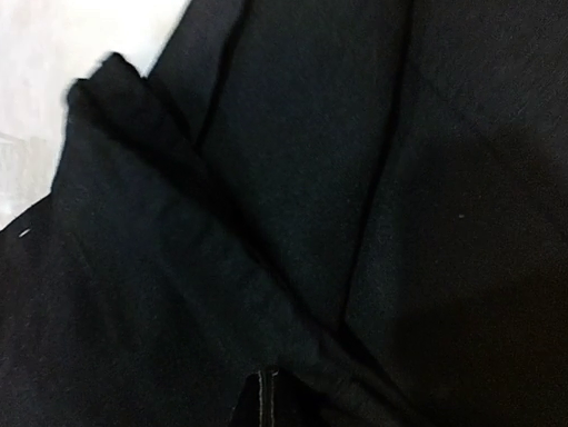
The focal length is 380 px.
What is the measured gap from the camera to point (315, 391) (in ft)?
0.325

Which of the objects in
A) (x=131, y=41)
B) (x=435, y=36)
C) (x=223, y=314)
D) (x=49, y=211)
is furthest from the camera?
(x=49, y=211)

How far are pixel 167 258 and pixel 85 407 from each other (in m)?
0.085

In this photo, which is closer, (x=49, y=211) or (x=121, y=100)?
(x=121, y=100)

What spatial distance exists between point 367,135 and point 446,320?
0.050 metres

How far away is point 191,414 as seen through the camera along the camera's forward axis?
124mm

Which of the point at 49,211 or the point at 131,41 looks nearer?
the point at 131,41

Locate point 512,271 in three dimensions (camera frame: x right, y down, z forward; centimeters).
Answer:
(5.3, 1.4, 7.6)

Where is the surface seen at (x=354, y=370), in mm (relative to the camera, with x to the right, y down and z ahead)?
(19, 42, 96)

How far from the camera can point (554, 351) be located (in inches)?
2.76

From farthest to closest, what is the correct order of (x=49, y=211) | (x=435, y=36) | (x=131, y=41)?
1. (x=49, y=211)
2. (x=131, y=41)
3. (x=435, y=36)

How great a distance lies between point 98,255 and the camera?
152 mm

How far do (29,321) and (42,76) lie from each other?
15.5 cm

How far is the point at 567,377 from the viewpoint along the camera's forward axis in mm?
68

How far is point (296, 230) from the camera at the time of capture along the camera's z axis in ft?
0.349

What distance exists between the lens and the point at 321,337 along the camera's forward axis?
100 mm

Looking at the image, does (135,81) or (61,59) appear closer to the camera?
(135,81)

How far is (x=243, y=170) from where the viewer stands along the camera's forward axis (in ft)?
0.385

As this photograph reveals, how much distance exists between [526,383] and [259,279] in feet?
0.258

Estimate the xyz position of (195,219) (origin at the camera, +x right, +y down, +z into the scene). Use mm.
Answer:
(-28, 2, 119)

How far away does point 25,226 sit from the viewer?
182 mm

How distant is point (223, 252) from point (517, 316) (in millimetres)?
84

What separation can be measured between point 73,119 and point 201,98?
64 millimetres
